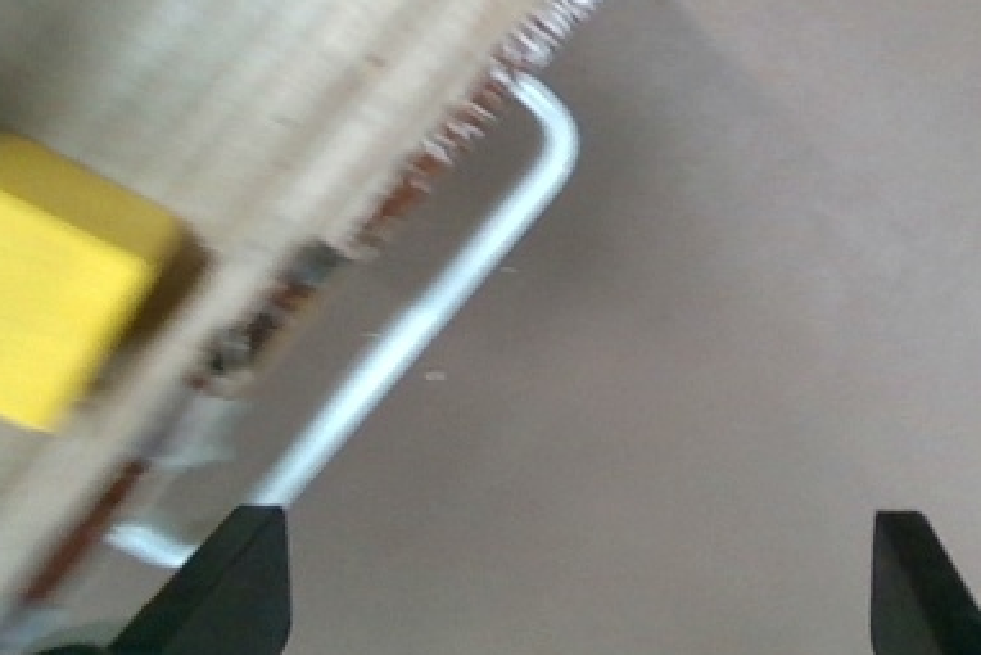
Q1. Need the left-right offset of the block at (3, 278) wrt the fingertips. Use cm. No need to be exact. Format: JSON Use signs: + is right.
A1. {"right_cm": -14}

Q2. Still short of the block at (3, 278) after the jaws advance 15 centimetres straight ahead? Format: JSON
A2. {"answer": false}

